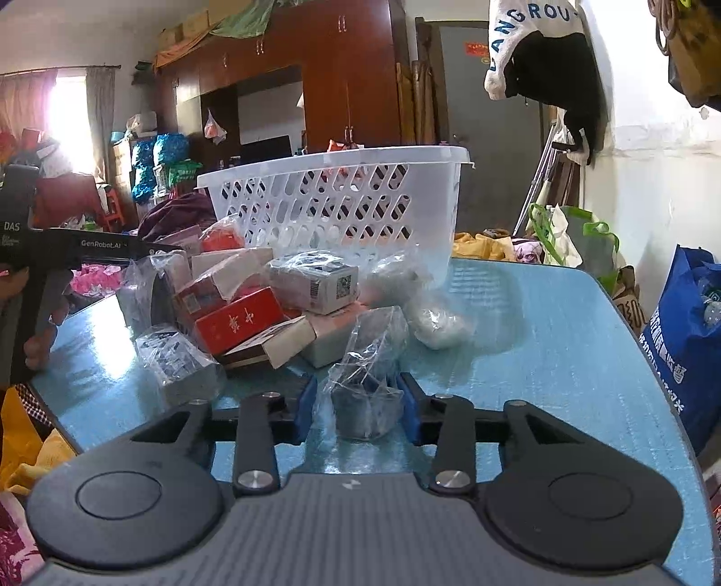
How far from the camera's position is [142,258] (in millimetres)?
220

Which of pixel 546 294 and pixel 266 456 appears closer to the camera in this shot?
pixel 266 456

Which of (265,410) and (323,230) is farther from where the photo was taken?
(323,230)

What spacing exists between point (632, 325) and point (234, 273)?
936 millimetres

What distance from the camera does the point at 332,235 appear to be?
298mm

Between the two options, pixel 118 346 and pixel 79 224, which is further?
pixel 79 224

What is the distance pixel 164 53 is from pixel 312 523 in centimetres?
432.5

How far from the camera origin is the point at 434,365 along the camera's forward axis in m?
0.195

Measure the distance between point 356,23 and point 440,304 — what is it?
2754 mm

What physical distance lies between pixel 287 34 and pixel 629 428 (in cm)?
314.3

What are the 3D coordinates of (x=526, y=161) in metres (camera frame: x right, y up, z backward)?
(1.336, 1.109, -2.251)

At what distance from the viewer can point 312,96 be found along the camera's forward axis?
2315 mm

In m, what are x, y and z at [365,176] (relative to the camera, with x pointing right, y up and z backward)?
(0.007, 0.101, -0.259)

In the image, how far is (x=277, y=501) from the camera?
1.97 inches

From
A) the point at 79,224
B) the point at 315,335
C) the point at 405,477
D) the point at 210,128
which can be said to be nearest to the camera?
the point at 405,477

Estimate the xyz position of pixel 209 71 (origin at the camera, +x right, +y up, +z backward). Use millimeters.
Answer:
(-1448, 2258, -2485)

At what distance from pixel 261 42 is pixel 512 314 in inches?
124.79

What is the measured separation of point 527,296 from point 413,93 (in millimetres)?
2676

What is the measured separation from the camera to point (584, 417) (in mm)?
134

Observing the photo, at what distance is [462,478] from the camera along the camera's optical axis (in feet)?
0.184

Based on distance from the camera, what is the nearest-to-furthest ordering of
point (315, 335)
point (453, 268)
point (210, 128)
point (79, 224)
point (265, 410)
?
point (265, 410), point (315, 335), point (453, 268), point (79, 224), point (210, 128)

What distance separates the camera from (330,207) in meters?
0.284

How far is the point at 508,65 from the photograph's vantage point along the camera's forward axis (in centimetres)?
88.9
